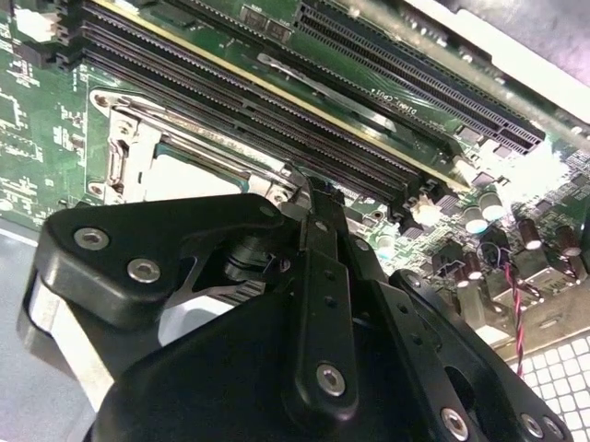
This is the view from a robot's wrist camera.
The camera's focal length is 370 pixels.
### the surface at x=440, y=348 further from lens than the surface at x=178, y=260
Yes

### Of the surface at x=437, y=300 and the surface at x=499, y=241, which has the smaller depth?
Going with the surface at x=437, y=300.

### Which is closest to the camera between the surface at x=84, y=309 and the surface at x=363, y=218?
The surface at x=84, y=309, I think.

